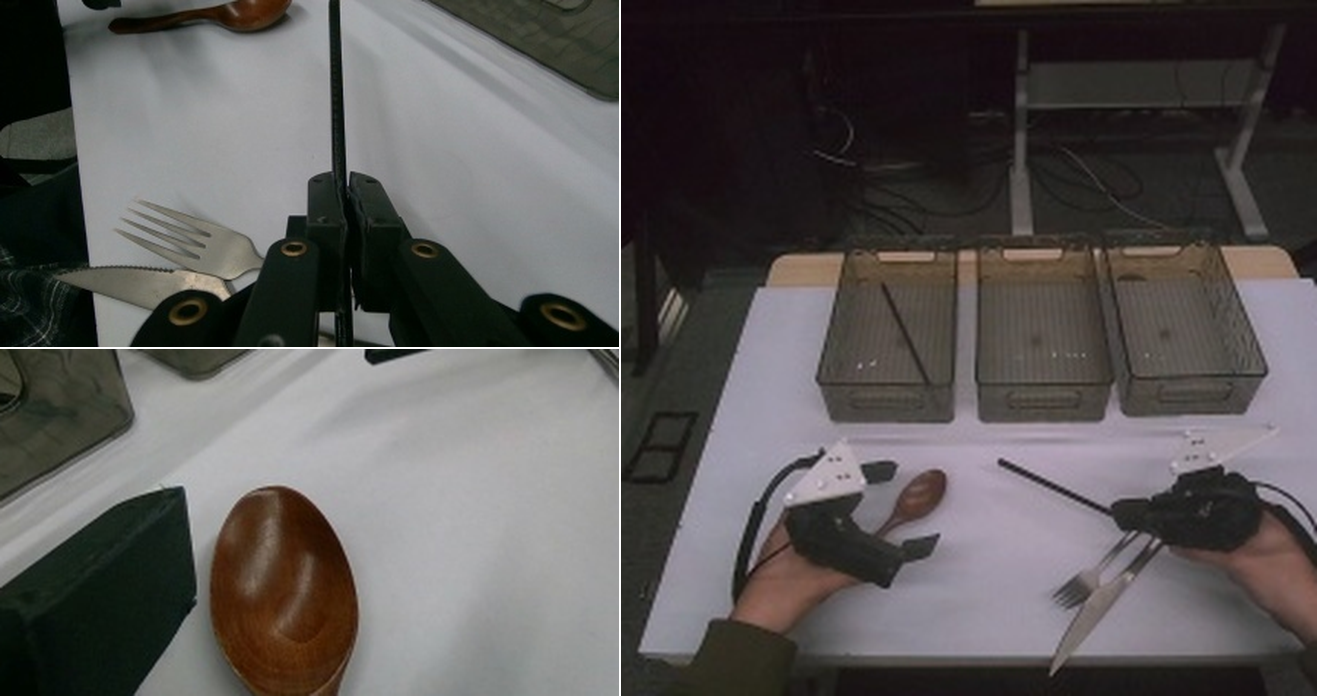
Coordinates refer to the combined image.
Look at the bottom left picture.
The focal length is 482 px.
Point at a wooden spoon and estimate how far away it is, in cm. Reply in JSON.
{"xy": [283, 599], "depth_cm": 14.2}
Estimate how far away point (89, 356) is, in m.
0.167
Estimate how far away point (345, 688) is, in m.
0.137
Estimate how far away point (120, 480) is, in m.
0.179
